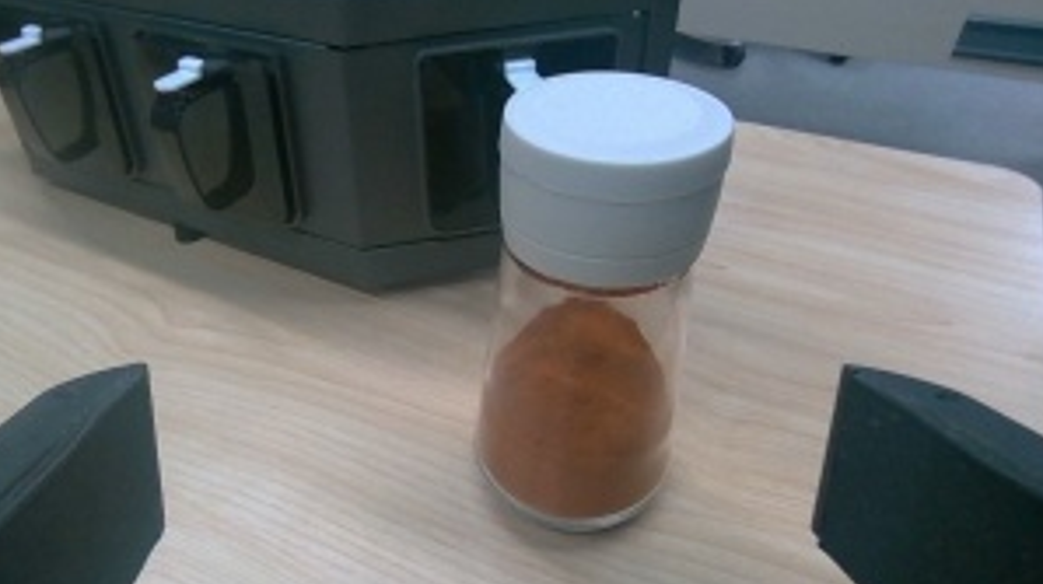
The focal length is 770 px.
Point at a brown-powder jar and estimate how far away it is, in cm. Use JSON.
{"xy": [617, 138], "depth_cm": 20.6}
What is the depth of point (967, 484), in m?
0.072
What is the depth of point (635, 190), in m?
0.201
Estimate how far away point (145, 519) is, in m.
0.094
